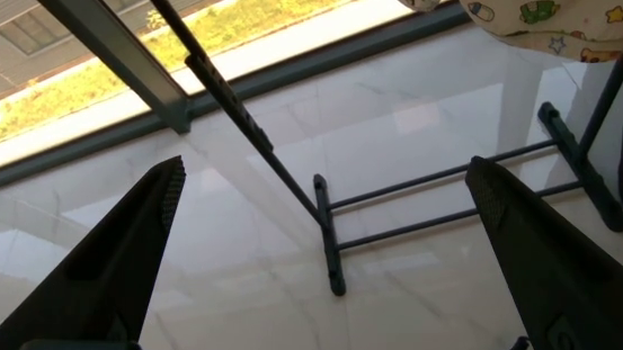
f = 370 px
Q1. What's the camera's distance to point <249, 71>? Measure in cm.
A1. The camera is 159.8cm from point <249, 71>.

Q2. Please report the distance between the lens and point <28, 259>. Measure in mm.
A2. Somewhere near 1552mm.

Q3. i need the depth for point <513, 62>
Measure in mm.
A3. It's roughly 1291mm from the lens.

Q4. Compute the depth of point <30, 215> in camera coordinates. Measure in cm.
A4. About 168.6cm from the camera.

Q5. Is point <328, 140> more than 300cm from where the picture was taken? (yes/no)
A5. no

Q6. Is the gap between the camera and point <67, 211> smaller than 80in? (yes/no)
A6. yes

